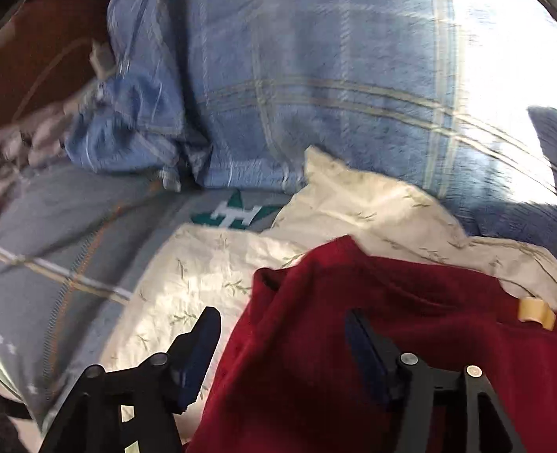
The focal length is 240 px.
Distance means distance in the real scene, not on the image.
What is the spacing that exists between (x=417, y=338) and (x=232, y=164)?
9.89 inches

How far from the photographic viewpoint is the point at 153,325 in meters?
0.175

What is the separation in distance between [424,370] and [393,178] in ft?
0.497

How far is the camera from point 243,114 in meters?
0.217

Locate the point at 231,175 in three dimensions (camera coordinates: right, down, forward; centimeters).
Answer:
(-5.6, -6.1, 28.1)

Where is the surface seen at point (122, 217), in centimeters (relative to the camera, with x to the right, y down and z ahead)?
(-18.5, -1.4, 24.6)

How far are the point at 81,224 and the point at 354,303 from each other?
292 mm

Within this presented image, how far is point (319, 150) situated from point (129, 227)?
22.7cm

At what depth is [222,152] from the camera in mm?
272

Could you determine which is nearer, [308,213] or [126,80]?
[308,213]

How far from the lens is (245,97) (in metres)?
0.205

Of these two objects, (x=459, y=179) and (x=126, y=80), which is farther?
(x=126, y=80)

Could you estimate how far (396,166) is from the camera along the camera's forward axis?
16.8 centimetres

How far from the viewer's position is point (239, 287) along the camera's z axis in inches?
6.97

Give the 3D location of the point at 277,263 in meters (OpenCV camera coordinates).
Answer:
(-0.001, 0.028, 0.182)

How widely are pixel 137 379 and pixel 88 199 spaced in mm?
261

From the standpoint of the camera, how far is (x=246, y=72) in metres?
0.190

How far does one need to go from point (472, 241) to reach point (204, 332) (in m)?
0.204

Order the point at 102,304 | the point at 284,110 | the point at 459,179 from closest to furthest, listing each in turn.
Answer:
the point at 459,179 < the point at 284,110 < the point at 102,304

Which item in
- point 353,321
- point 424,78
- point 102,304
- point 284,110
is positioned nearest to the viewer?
point 353,321

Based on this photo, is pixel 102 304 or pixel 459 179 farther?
pixel 102 304

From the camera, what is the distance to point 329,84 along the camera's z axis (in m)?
0.161

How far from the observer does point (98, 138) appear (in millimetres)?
226
